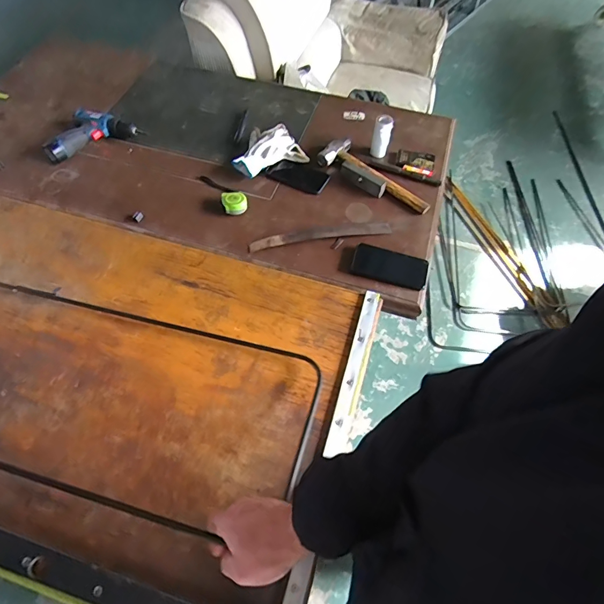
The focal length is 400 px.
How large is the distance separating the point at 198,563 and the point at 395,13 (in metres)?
2.37

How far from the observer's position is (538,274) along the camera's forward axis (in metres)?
1.82

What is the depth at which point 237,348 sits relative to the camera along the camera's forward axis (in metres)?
0.78

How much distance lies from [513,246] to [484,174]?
1.548 feet

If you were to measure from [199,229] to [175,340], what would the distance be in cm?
28.4

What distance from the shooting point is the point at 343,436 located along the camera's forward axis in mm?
703

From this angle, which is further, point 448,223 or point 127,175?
point 448,223

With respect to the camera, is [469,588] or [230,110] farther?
[230,110]

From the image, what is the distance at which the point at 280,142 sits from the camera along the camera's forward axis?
40.89 inches

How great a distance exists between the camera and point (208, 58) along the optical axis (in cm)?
139.7

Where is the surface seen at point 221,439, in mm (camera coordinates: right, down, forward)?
(-141, 240, 695)

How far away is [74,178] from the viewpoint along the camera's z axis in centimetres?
102.5

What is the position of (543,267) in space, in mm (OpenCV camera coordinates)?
(1135, -163, 1870)

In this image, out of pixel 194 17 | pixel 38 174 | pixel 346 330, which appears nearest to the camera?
pixel 346 330

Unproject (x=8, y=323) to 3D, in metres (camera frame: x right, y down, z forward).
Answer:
(-0.594, 0.044, 0.803)

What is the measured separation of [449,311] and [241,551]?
57.39 inches

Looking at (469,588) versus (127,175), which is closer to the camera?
(469,588)

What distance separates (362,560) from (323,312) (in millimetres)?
477

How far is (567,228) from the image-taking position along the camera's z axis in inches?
79.59

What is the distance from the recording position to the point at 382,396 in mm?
1513

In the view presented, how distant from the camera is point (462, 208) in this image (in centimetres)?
198.9

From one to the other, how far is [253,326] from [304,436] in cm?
24.0

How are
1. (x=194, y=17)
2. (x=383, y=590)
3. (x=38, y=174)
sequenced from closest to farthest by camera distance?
(x=383, y=590) < (x=38, y=174) < (x=194, y=17)
